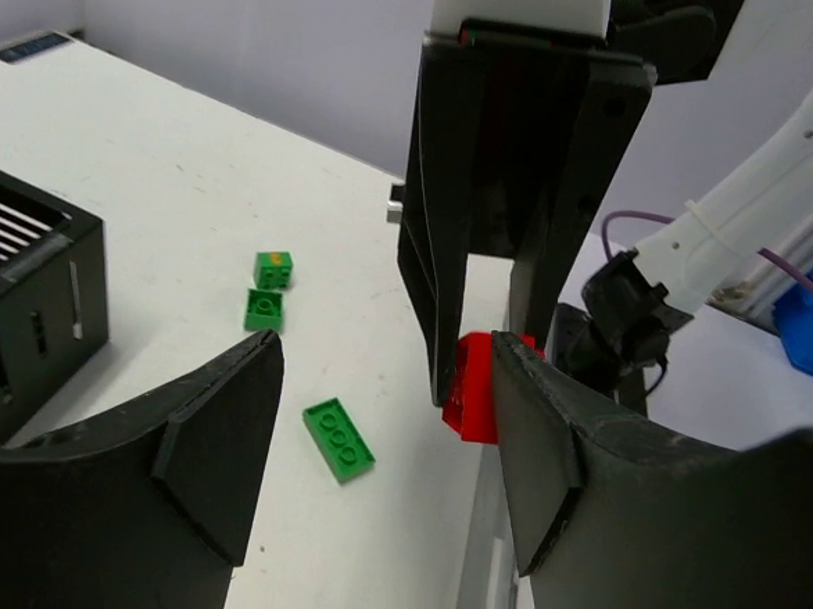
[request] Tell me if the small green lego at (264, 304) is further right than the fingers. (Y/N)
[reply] N
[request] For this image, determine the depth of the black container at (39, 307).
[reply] It's roughly 32.8 cm from the lens.
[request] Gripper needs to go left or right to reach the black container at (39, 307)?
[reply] It's left for the black container at (39, 307).
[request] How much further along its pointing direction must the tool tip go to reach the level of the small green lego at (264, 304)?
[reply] It's 21.4 cm.
